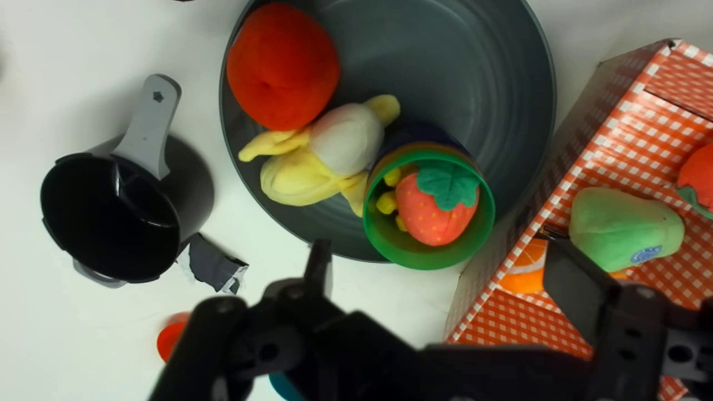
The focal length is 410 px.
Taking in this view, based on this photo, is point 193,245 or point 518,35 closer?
point 518,35

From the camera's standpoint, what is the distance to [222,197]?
395 mm

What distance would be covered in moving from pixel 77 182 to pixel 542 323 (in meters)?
0.430

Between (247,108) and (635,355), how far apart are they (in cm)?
25.2

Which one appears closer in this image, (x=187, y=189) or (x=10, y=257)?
(x=187, y=189)

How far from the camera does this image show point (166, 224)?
15.88 inches

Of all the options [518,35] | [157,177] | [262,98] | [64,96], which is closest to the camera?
[262,98]

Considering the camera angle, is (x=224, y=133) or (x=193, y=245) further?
(x=193, y=245)

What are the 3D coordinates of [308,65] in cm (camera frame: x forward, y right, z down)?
(26.3, -3.2, -8.8)

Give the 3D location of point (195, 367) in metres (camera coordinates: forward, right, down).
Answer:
(0.088, -0.035, 0.036)

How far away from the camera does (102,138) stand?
1.253 feet

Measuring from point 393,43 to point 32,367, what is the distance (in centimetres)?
63.3

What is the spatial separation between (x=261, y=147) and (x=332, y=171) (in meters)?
0.055

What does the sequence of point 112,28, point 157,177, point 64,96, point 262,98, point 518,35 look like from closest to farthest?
point 262,98
point 518,35
point 157,177
point 112,28
point 64,96

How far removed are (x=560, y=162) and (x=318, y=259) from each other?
8.05 inches

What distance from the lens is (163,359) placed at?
49.5cm

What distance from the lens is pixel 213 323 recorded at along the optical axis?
0.102m

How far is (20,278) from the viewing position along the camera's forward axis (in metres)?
0.478

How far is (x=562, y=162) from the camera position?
266 mm

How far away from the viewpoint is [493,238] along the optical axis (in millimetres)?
349

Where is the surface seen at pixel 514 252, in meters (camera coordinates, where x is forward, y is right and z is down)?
(0.273, 0.104, 0.034)

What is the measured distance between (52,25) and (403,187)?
1.070 ft

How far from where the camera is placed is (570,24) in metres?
0.296
